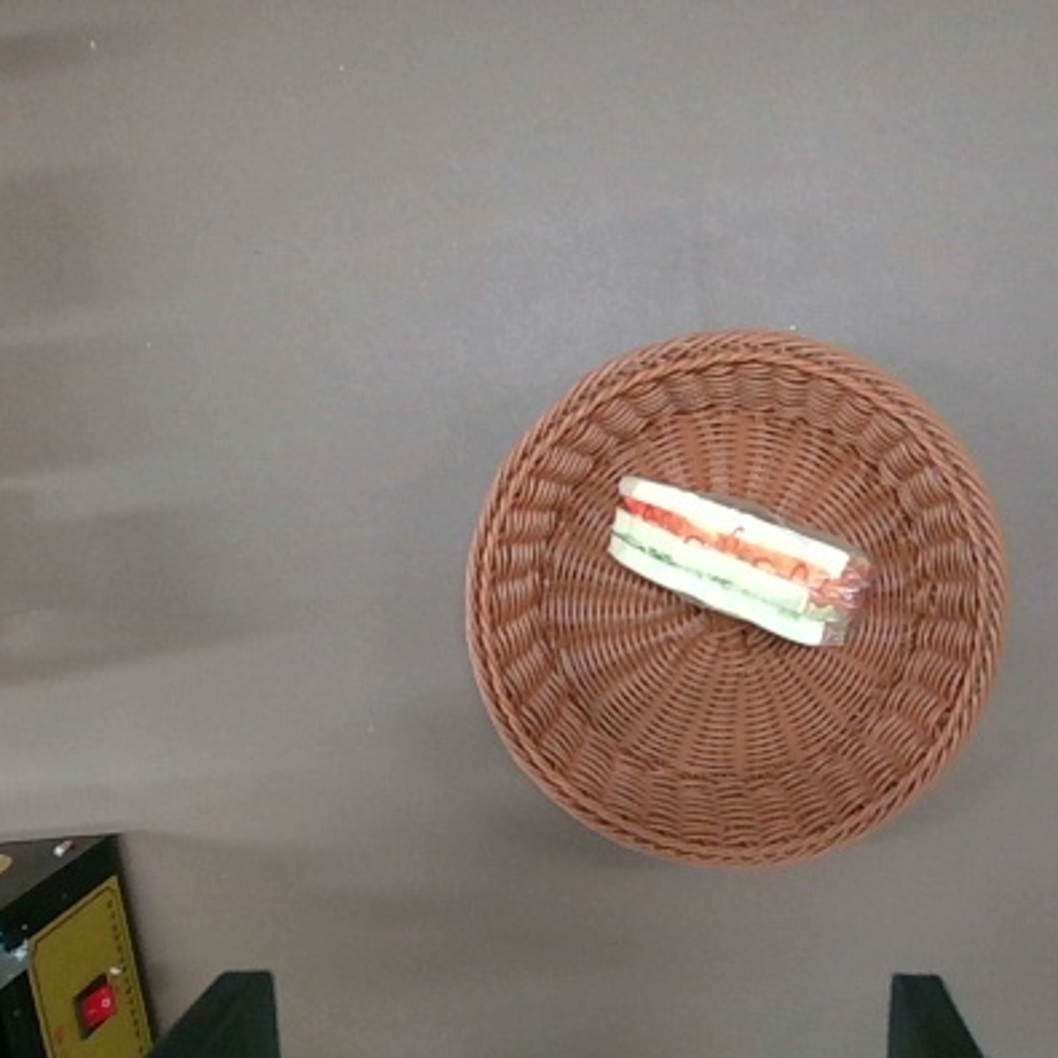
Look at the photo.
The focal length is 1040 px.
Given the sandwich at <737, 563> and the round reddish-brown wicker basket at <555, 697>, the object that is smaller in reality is the sandwich.
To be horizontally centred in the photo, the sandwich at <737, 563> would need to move left.
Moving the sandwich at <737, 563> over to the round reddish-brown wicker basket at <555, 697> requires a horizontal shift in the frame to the left.
